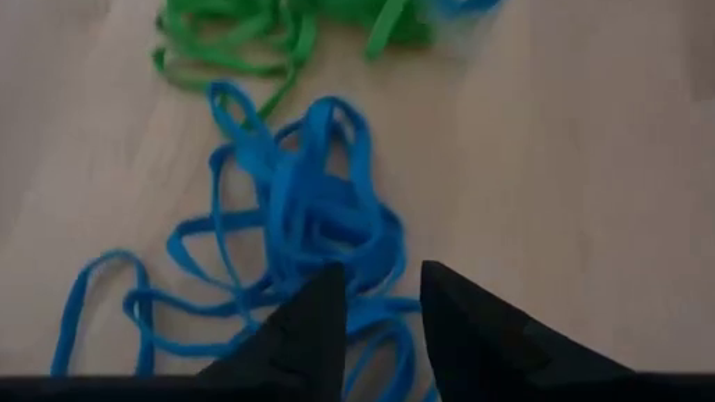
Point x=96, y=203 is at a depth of 0.175 metres.
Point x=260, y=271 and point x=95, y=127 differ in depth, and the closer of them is point x=260, y=271.
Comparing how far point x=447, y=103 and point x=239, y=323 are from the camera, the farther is point x=447, y=103.
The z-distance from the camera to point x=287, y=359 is 0.061 metres.
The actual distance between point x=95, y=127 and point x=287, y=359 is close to 0.174 metres.
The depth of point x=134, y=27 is 0.211 metres.
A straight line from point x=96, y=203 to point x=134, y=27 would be 0.092 metres long.
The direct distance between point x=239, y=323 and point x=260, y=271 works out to 0.018 metres.
